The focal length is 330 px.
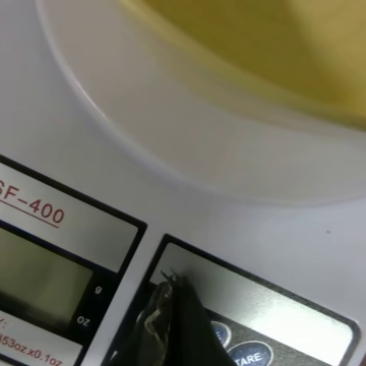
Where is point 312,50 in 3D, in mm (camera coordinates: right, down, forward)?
(34, -35, 87)

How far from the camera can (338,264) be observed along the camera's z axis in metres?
0.102

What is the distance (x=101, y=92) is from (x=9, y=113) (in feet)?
0.102

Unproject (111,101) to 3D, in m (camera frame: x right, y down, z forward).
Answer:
(-0.018, -0.021, 0.085)

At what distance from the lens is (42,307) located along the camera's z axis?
0.098 metres

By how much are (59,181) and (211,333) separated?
0.196 ft

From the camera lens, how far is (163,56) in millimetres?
84

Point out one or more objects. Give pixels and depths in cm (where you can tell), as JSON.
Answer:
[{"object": "blue buttons", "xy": [247, 357]}, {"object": "grey display", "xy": [8, 249], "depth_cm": 9.6}, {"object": "white scale", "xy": [191, 183], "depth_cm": 9.0}]

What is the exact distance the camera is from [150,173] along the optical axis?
97 mm

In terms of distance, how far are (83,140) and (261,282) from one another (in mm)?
68

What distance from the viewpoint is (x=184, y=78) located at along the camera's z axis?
84 mm

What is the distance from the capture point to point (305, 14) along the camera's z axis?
88 millimetres

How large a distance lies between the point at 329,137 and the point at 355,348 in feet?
0.220

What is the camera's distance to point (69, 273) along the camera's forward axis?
9.7cm

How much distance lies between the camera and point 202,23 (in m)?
0.085
